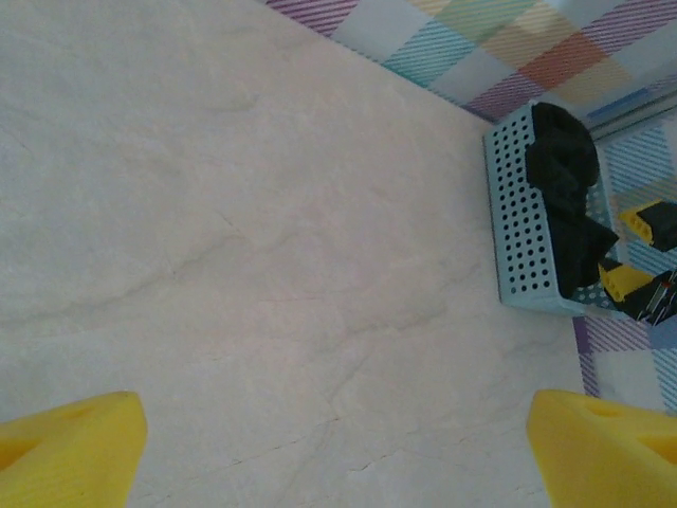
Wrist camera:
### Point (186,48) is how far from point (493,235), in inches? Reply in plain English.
Close to 17.9 inches.

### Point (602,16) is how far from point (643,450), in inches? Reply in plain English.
Close to 24.0 inches.

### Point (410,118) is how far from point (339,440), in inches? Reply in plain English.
Close to 15.8 inches.

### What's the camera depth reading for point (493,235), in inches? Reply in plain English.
Maybe 23.4 inches.

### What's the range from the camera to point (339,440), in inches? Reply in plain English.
14.6 inches from the camera.

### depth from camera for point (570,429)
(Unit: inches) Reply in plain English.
3.1 inches from the camera.

